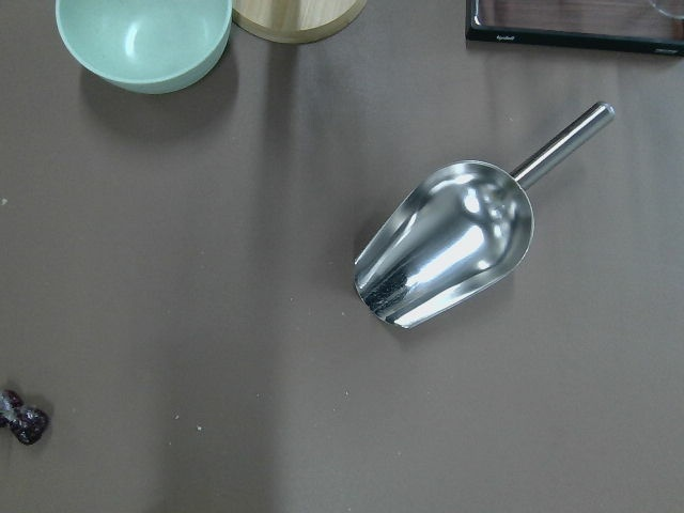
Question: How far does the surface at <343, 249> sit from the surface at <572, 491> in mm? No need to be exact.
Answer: 262 mm

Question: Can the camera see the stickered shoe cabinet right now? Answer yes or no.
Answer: No

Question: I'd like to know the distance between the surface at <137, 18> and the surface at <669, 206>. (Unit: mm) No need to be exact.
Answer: 489 mm

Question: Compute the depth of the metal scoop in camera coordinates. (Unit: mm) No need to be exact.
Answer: 392 mm

